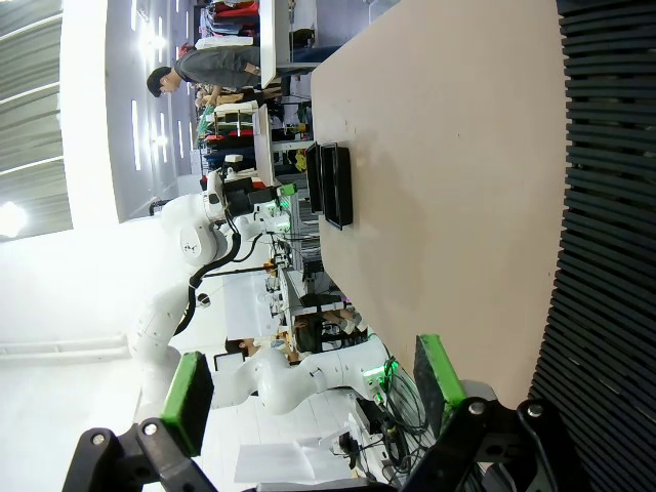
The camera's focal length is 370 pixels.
[request] Distance of the spot at pixel (46,400) from camera < 7 m? Format: JSON
[reply] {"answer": true}
[request] I want to know how far the spot at pixel (106,158) is from the camera. (Unit: m) Format: JSON
[reply] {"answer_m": 3.6}
[request] How far into the scene is the spot at pixel (26,193), counting from the camera (m)? Format: JSON
[reply] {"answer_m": 3.4}
[request] Estimate the distance between the camera and the spot at pixel (501,79). (Unit: m) Format: JSON
[reply] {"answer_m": 0.3}
[request] Between the spot at pixel (32,369) and the spot at pixel (426,247), which is further from where the shot was taken? Format: JSON
[reply] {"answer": "spot at pixel (32,369)"}
[request] At what distance from the camera does the spot at pixel (570,227) appear (m)? Format: JSON
[reply] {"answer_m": 0.2}
[request] The spot at pixel (26,193) is how far from the spot at pixel (501,79) (m)? Format: JSON
[reply] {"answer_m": 4.9}
